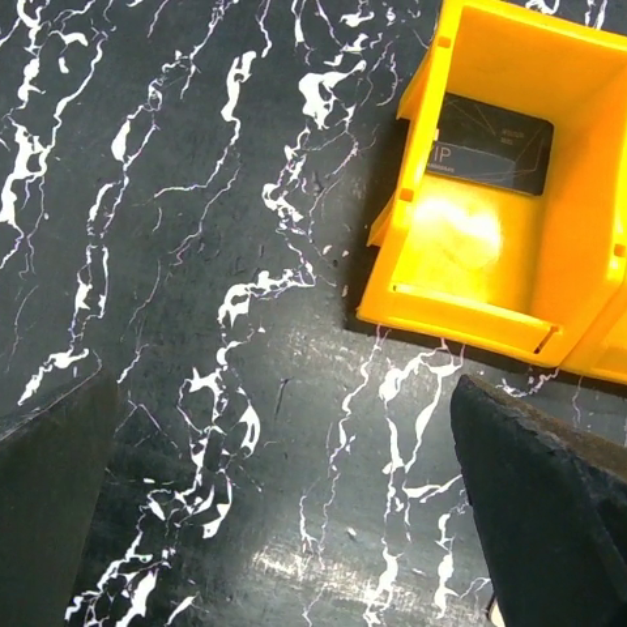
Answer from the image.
If you faced the camera, which of your ears, right or left, would be farther from the black credit card at column 493, row 143? Answer in JSON. Answer: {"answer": "right"}
From the camera's view, to sweep the black credit card at column 493, row 143 away from the gripper, do you sweep to the left? Answer in JSON. Answer: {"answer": "no"}
